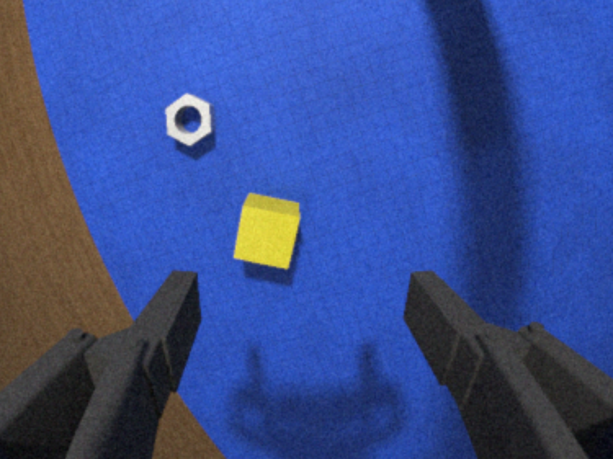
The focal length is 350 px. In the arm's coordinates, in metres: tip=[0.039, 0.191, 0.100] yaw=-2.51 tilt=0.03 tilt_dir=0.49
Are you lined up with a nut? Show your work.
Nut: pixel (177, 120)
Where the gripper would land: (297, 199)
Offset right in the picture ≈ -0.089 m
Offset up in the picture ≈ 0.060 m
Picture right, in the arm's axes = (cos(yaw), sin(yaw)) = (cos(-2.51), sin(-2.51)) = (-0.807, -0.590)
Picture up, in the arm's axes = (-sin(yaw), cos(yaw)) = (0.590, -0.807)
Move = offset right * picture right + offset up * picture up = -0.089 * (-0.807, -0.590) + 0.060 * (0.590, -0.807) = (0.107, 0.004) m
New position = tip + move = (0.039, 0.191) + (0.107, 0.004) = (0.146, 0.195) m
Distance to move = sqrt(0.107^2 + 0.004^2) = 0.107 m
Lined up (within 0.02 m)? 0.107 >= 0.02, so no
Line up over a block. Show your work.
Block: pixel (267, 231)
Where the gripper would land: (297, 199)
Offset right in the picture ≈ -0.020 m
Offset up in the picture ≈ -0.012 m
Picture right, in the arm's axes = (cos(yaw), sin(yaw)) = (cos(-2.51), sin(-2.51)) = (-0.807, -0.590)
Picture up, in the arm's axes = (-sin(yaw), cos(yaw)) = (0.590, -0.807)
Move = offset right * picture right + offset up * picture up = -0.020 * (-0.807, -0.590) + (-0.012) * (0.590, -0.807) = (0.009, 0.021) m
New position = tip + move = (0.039, 0.191) + (0.009, 0.021) = (0.048, 0.212) m
Distance to move = sqrt(0.009^2 + 0.021^2) = 0.023 m
Lined up before moving (within 0.02 m)? 0.023 >= 0.02, so no
